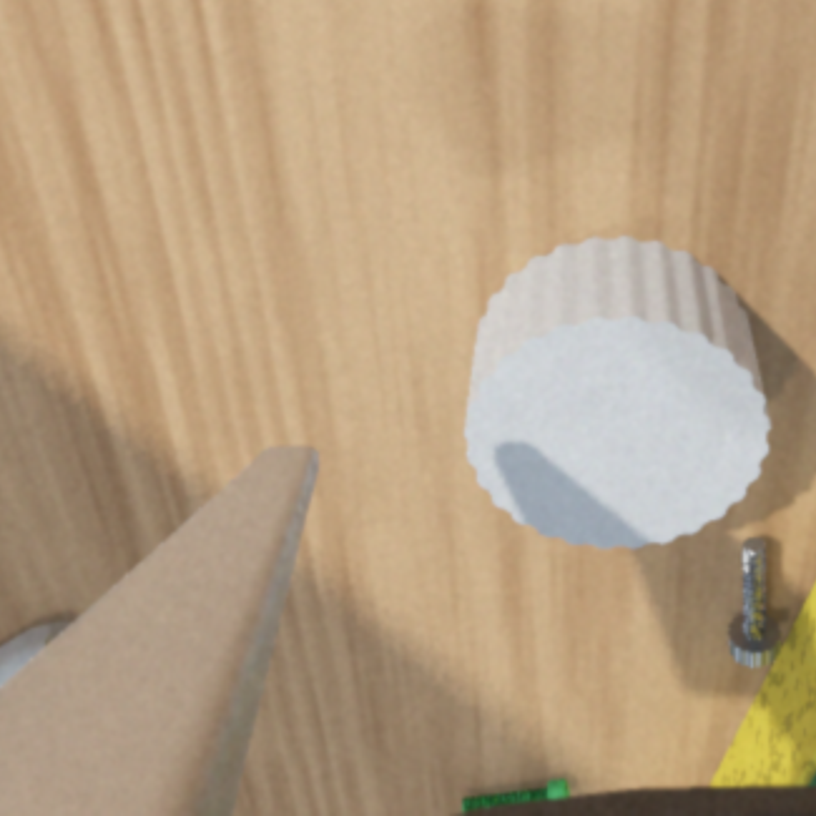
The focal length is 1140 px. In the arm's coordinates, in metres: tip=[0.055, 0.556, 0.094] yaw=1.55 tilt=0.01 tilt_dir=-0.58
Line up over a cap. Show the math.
Cap: at (616, 395)
Spot straight below the gripper: (626, 232)
Offset right in the image ≈ -0.002 m
Offset up in the image ≈ -0.014 m
Image right, in the arm's axes = (cos(yaw), sin(yaw)) = (cos(1.55), sin(1.55)) = (0.021, 1.000)
Image up, in the arm's axes = (-sin(yaw), cos(yaw)) = (-1.000, 0.021)
Move = offset right · image right + offset up · image up = -0.002 · (0.021, 1.000) + (-0.014) · (-1.000, 0.021) = (0.014, -0.002) m
Target = tip + move = (0.055, 0.556) + (0.014, -0.002) = (0.069, 0.554) m
Length of the move = √(0.014² + (-0.002)²) = 0.014 m
Lined up already (within 0.02 m)? 0.014 < 0.02, so yes
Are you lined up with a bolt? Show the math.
Bolt: at (754, 626)
Spot straight below the gripper: (626, 232)
Offset right in the image ≈ 0.028 m
Offset up in the image ≈ -0.075 m
Image right, in the arm's axes = (cos(yaw), sin(yaw)) = (cos(1.55), sin(1.55)) = (0.021, 1.000)
Image up, in the arm's axes = (-sin(yaw), cos(yaw)) = (-1.000, 0.021)
Move = offset right · image right + offset up · image up = 0.028 · (0.021, 1.000) + (-0.075) · (-1.000, 0.021) = (0.076, 0.026) m
Target = tip + move = (0.055, 0.556) + (0.076, 0.026) = (0.131, 0.582) m
Length of the move = √(0.076² + 0.026²) = 0.080 m
Lined up (within 0.02 m)? 0.080 ≥ 0.02, so no
